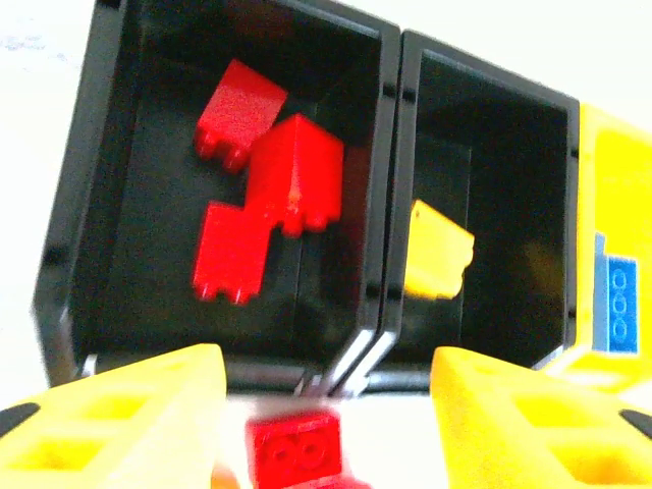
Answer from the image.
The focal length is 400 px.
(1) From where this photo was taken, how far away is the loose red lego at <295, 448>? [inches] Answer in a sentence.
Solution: From the look of it, the loose red lego at <295, 448> is 8.1 inches from the camera.
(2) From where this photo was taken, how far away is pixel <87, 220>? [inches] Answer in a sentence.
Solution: From the look of it, pixel <87, 220> is 5.1 inches from the camera.
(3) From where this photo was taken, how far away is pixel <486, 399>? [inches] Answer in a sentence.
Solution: From the look of it, pixel <486, 399> is 2.6 inches from the camera.
